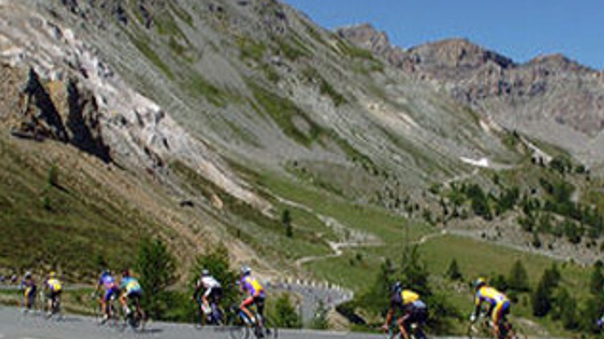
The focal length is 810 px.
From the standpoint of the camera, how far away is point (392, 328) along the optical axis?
19.7 metres

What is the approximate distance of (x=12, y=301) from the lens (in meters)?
48.0

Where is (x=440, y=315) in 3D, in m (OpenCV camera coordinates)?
(8.76, 9.24, 50.31)

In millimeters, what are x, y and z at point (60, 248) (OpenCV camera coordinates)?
(-20463, 6756, 69431)

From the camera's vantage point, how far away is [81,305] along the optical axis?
47880 millimetres

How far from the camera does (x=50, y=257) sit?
67144 mm

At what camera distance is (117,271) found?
2702 inches

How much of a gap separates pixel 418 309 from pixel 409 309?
0.23 metres

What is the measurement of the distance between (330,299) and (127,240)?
2083cm

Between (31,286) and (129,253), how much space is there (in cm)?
3538

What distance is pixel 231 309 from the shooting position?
88.0 ft

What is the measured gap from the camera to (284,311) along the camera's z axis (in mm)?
49845

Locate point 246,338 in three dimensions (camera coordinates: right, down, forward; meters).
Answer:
(-1.76, 5.40, 25.60)

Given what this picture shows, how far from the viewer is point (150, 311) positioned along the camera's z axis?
4731 cm

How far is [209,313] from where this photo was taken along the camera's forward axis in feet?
93.7
